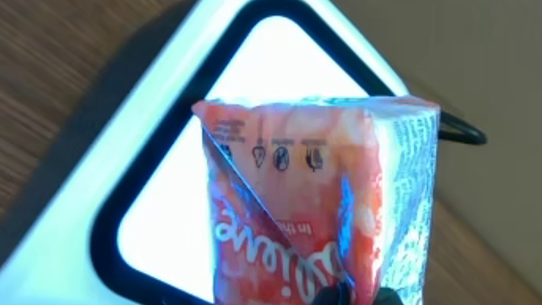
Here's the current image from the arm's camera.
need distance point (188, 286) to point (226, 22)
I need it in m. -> about 0.065 m
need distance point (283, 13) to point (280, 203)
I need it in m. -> about 0.061 m
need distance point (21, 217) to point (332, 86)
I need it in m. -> about 0.085 m
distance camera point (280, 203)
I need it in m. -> about 0.096 m
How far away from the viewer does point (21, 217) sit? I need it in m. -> about 0.137 m
